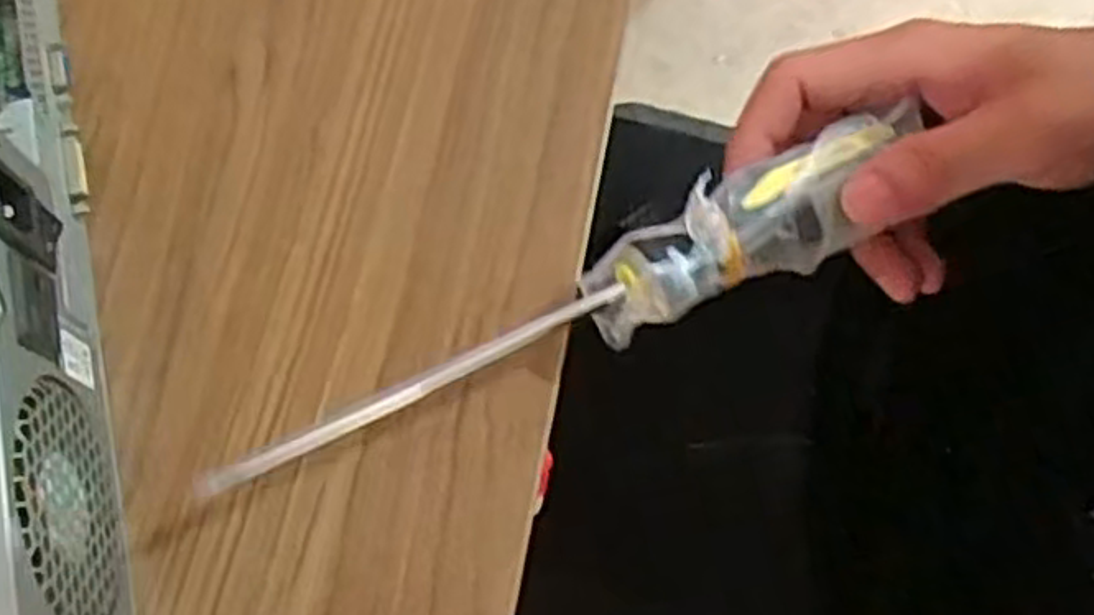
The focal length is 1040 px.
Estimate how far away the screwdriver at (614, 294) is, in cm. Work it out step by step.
Opposite edges: (194, 488), (852, 223)
True size across the view: about 21.9 cm
Size in the image = sqrt((852 - 194)^2 + (488 - 223)^2) = 709 px
Distance = focal length * true size / size in the image = 1040 * 21.9 / 709 = 32.1 cm
